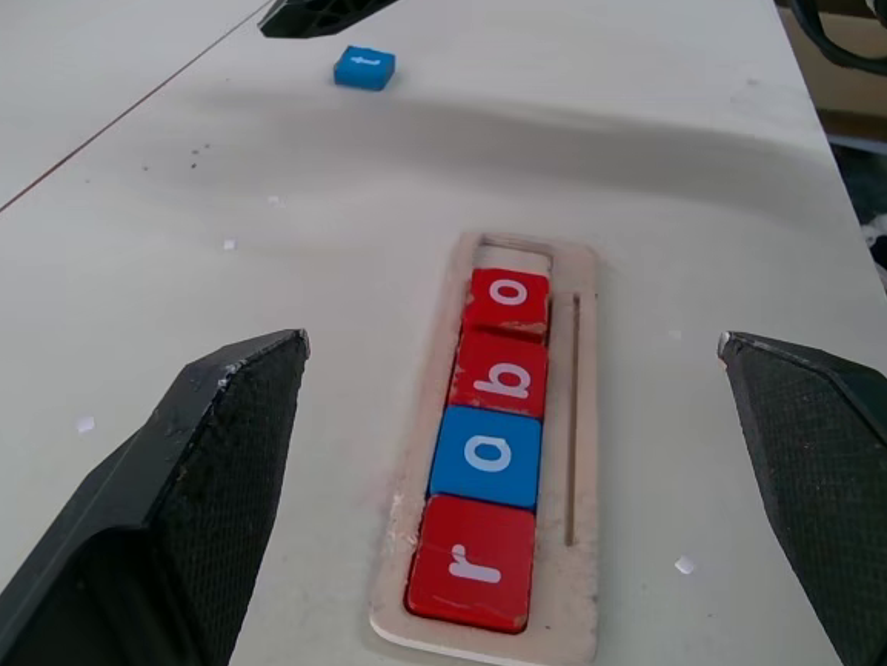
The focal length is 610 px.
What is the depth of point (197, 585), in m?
0.064
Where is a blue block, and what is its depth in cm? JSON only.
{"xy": [365, 65], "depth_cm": 35.5}
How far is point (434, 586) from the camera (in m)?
0.157
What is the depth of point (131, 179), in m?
0.273
